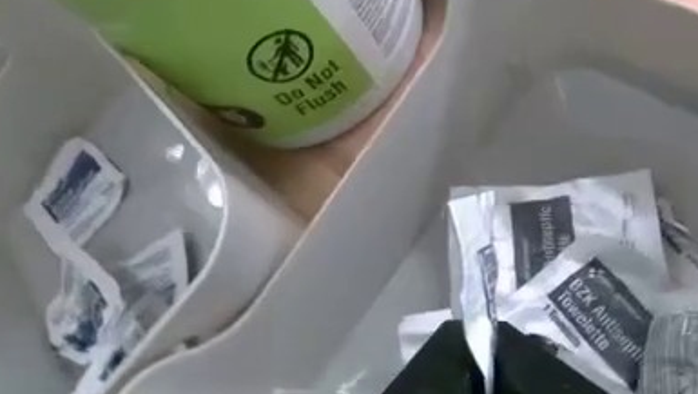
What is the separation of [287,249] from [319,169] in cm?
6.9

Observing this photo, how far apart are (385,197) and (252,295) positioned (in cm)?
5.3

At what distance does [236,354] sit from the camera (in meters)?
0.180

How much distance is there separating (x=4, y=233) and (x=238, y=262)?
0.701 ft

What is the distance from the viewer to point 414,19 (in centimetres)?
24.6

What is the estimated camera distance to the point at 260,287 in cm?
17.9

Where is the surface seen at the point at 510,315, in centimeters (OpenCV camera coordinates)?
(4.8, 3.5, 16.9)

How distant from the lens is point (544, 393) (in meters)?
0.070

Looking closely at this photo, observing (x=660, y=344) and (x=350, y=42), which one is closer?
(x=660, y=344)

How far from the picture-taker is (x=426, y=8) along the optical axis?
258 millimetres

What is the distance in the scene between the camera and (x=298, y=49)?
20.9 cm

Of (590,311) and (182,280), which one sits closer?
(590,311)

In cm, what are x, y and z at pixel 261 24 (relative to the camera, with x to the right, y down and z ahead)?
(-2.7, -5.4, 19.6)

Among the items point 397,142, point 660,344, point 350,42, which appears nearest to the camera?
point 660,344

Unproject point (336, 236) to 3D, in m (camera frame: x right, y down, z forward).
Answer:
(-0.003, 0.013, 0.188)

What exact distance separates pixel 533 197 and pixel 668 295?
0.054 m

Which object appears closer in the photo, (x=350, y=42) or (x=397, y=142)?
(x=397, y=142)

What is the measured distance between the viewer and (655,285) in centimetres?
15.8

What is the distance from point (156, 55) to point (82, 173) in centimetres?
13.8

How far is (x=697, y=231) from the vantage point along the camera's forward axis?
173mm

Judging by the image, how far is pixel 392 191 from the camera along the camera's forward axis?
0.196 m

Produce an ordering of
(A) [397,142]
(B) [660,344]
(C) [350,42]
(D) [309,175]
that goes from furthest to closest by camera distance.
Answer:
(D) [309,175]
(C) [350,42]
(A) [397,142]
(B) [660,344]
